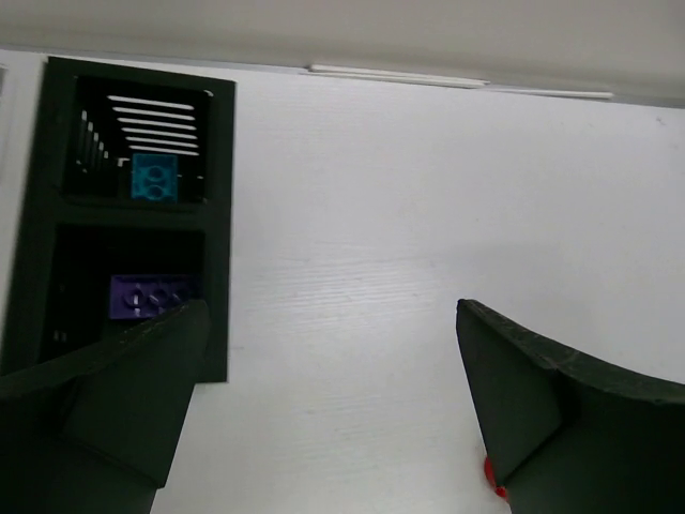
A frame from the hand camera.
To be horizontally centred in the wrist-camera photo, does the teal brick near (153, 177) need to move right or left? right
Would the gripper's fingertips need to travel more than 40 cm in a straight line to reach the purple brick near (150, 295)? nope
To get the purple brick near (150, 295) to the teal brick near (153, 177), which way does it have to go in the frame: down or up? up
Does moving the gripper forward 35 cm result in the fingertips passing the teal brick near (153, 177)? yep
